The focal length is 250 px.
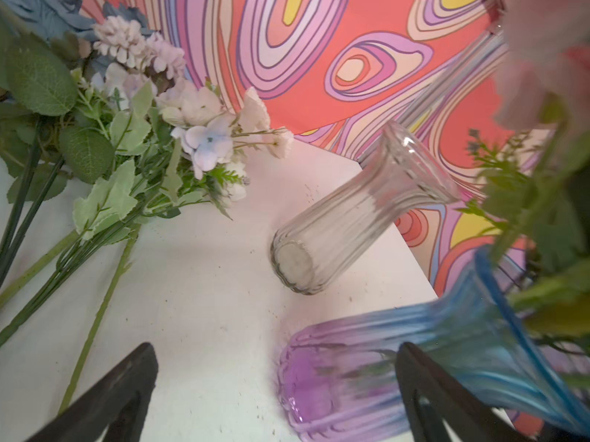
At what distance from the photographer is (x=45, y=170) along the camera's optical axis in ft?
0.637

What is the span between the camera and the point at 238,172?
22.6 cm

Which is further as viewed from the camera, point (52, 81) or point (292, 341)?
point (292, 341)

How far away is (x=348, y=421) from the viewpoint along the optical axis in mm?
218

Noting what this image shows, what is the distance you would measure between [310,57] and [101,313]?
54.6 cm

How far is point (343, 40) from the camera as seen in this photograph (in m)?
0.520

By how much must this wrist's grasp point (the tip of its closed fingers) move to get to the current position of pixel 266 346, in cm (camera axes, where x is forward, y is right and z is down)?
(18.5, -2.5, 8.3)

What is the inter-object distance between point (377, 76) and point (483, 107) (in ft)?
0.865

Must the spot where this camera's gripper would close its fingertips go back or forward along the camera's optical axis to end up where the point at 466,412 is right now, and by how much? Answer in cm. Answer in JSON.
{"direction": "back", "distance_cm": 2.9}

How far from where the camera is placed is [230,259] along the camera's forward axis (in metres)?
0.311

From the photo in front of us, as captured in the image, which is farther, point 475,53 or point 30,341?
point 475,53

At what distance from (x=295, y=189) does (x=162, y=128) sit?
33.0 cm

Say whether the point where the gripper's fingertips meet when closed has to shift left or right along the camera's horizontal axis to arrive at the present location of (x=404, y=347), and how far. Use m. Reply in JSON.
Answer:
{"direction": "right", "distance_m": 0.047}

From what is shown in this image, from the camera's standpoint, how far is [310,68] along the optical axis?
0.537 metres

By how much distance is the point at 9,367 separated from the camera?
154 millimetres

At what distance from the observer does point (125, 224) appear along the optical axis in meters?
0.201

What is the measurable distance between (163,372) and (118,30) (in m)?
0.272

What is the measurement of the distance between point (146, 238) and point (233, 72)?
14.59 inches

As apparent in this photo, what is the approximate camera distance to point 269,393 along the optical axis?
25.4 centimetres

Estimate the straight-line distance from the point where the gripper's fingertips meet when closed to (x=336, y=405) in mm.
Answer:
169

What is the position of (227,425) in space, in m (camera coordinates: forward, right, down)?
(0.216, -0.061, 0.169)

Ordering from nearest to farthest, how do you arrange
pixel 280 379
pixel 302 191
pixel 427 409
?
pixel 427 409, pixel 280 379, pixel 302 191

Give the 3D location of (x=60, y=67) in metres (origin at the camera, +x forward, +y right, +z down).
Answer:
(0.155, -0.161, -0.098)

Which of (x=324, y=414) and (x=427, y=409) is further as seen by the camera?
(x=324, y=414)

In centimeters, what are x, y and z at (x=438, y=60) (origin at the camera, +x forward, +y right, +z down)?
(64.6, 35.7, -37.6)

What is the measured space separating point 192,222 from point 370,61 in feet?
1.756

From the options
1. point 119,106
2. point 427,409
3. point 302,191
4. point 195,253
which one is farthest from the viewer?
point 302,191
